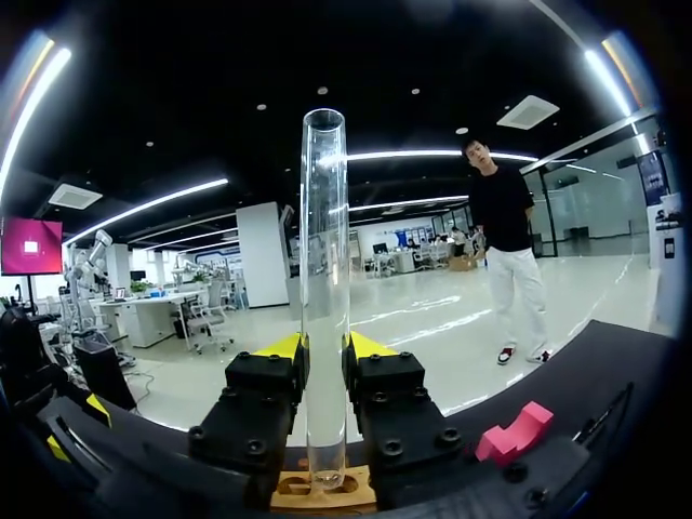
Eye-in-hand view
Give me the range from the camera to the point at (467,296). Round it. 3.2 m.
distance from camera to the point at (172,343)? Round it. 2.7 m.
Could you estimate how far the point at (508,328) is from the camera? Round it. 1.7 m.
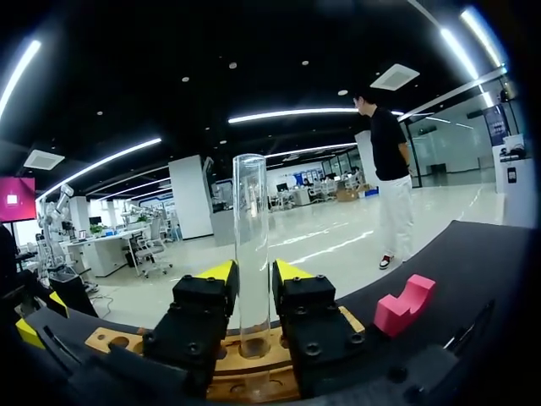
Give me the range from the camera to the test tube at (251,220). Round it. 0.1 m.
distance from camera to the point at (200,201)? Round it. 4.8 m.
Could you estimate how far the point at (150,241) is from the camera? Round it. 2.6 m.
